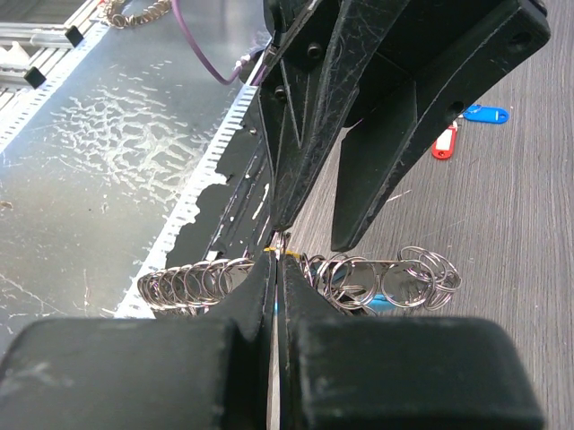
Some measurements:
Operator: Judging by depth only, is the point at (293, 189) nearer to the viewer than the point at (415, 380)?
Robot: no
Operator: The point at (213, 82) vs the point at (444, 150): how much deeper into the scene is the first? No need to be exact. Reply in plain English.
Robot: Along the viewing axis, the point at (213, 82) lies beyond the point at (444, 150) by 13cm.
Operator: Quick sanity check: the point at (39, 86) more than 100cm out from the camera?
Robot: no
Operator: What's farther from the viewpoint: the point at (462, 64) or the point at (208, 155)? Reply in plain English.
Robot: Checking the point at (462, 64) against the point at (208, 155), the farther from the camera turns out to be the point at (208, 155).
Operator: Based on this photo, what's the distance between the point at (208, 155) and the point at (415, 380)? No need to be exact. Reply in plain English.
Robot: The straight-line distance between the point at (208, 155) and the point at (415, 380) is 45cm.
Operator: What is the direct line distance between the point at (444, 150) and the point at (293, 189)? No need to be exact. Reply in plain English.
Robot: A straight line from the point at (444, 150) to the point at (293, 189) would be 31cm long.
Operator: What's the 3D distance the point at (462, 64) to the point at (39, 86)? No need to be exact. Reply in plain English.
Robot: The direct distance between the point at (462, 64) and the point at (39, 86) works out to 70cm.
